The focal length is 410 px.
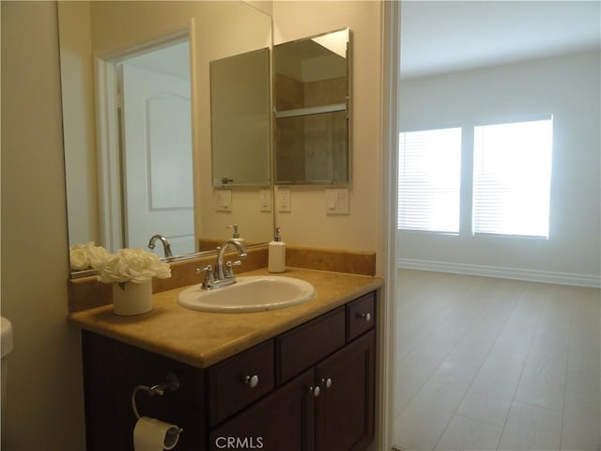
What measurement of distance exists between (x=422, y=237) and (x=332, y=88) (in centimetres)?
418

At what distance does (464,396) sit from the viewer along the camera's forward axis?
2279 millimetres

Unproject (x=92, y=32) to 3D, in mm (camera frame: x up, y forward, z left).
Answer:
(597, 1278, 644)

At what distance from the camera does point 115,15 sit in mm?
1369

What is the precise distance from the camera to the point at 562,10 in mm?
3365

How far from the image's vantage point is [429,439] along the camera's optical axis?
6.35ft

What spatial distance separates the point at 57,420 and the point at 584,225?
5.16 m

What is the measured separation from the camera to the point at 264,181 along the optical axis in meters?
2.05

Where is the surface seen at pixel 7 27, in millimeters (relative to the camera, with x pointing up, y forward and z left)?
(501, 1047, 742)

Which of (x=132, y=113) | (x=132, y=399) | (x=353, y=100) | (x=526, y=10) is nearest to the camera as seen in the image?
(x=132, y=399)

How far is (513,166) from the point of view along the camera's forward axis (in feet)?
16.1

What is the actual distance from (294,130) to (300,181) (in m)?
0.26

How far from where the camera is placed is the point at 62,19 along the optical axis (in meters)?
1.19

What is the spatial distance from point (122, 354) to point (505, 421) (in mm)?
1868

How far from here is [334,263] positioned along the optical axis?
1.83 metres

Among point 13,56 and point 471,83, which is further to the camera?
point 471,83

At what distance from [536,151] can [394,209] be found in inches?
153

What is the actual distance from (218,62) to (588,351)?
3013 millimetres

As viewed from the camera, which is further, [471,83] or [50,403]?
[471,83]

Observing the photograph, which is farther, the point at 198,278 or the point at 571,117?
the point at 571,117

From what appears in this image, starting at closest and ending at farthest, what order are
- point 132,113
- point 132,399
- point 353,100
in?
point 132,399, point 132,113, point 353,100

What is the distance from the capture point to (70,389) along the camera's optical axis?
1.23 meters

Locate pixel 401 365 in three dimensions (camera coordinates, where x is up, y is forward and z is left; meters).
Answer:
(-0.91, 2.67, -0.65)
